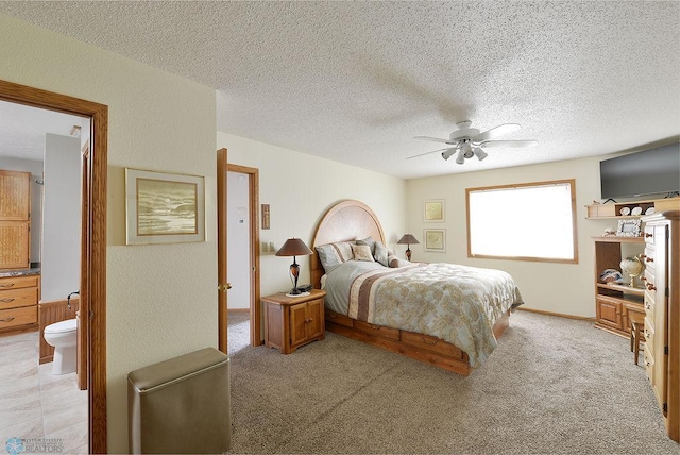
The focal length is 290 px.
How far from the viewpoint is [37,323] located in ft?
13.0

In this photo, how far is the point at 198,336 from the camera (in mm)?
2062

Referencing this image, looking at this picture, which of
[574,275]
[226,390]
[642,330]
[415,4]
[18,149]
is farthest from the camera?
[574,275]

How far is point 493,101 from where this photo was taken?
2.46 m

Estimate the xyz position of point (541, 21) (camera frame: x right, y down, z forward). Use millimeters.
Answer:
(1062, -1084, 1522)

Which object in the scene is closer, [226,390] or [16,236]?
[226,390]

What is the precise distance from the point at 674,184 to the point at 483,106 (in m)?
2.87

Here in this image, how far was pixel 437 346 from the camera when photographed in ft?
9.65

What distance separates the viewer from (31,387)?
8.48ft

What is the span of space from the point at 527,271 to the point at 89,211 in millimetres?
5804

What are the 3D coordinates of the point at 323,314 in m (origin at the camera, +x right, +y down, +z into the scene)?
(-0.21, 1.11, 3.69)

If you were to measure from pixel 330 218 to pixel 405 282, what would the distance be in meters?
1.66

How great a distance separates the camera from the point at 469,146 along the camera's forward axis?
2.93m

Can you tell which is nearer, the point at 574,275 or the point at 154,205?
the point at 154,205

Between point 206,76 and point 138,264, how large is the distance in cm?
137

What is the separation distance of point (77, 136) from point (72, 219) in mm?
929

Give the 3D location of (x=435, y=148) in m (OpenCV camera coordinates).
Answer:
(1.29, -1.08, 3.93)

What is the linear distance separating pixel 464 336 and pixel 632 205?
3287 mm

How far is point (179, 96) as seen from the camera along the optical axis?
2.05m

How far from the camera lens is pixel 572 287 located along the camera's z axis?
14.9ft

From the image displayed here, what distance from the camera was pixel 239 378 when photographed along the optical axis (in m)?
2.73

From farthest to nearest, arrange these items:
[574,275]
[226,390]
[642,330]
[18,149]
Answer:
1. [574,275]
2. [18,149]
3. [642,330]
4. [226,390]

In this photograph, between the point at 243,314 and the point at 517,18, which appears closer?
the point at 517,18
